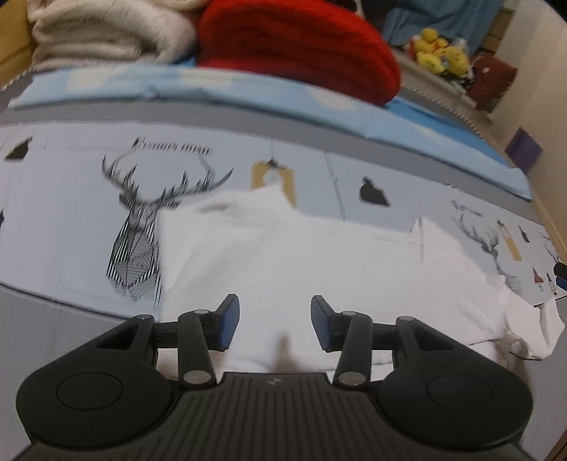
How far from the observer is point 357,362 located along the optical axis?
0.068 metres

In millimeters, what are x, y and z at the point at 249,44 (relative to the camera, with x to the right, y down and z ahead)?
(-68, -475, 520)

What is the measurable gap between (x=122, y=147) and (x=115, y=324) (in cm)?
26.5

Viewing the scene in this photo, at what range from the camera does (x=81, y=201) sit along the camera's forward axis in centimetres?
25.8

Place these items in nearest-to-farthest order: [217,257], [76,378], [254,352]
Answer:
[76,378] < [254,352] < [217,257]

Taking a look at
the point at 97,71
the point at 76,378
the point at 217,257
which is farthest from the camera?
the point at 97,71

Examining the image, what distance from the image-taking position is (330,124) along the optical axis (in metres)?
0.512

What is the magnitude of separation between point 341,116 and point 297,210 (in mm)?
327

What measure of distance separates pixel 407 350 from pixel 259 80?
615mm

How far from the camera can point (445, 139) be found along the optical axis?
25.74 inches

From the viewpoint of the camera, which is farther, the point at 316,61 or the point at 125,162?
the point at 316,61

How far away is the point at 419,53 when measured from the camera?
3.182 feet

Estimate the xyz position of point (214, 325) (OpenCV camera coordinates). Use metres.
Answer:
(-0.024, 0.035, 0.097)

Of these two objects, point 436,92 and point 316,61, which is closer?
point 316,61

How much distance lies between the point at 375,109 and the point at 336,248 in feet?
1.636

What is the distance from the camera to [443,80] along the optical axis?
0.996 m

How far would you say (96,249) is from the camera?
0.232 m

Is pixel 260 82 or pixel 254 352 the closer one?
pixel 254 352

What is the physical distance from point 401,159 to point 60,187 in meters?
0.630

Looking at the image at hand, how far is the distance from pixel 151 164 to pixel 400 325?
13.68 inches

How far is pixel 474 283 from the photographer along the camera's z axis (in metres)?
0.347

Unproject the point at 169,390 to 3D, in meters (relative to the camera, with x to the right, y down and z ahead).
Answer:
(-0.026, 0.037, 0.053)

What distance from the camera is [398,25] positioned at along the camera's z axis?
4.026 ft
